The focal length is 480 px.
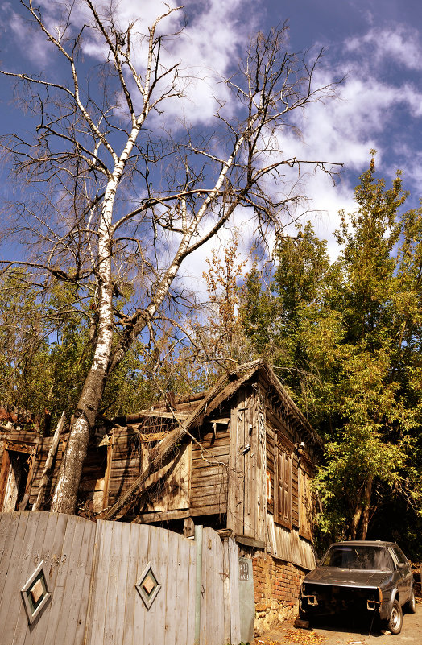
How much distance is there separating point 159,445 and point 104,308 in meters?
3.30

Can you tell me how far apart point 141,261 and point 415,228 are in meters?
12.0

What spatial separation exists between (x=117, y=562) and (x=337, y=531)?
10763mm

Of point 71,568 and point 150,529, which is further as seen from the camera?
point 150,529

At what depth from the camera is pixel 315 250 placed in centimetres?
1923

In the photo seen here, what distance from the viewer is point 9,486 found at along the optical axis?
1280cm

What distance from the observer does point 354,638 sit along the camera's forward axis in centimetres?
823

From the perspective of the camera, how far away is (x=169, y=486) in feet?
34.5

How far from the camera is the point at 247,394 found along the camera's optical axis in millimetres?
10602

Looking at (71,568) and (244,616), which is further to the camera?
(244,616)

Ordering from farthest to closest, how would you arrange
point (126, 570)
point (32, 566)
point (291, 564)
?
point (291, 564)
point (126, 570)
point (32, 566)

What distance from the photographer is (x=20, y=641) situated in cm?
425

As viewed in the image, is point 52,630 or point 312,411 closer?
point 52,630

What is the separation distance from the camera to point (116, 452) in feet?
38.8

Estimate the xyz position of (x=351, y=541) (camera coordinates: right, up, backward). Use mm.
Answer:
(3085, -4809, -10641)

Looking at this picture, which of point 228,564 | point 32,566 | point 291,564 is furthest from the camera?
point 291,564

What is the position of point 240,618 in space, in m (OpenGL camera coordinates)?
(0.47, -4.74, -7.75)

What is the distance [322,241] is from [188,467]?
1206 cm

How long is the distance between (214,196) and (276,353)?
13.2 ft

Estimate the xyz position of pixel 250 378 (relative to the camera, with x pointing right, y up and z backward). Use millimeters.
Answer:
(846, -1221, -10500)

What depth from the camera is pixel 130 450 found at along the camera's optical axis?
38.3 feet

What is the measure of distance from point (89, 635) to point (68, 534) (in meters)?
1.04

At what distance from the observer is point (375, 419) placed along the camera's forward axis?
1526 cm
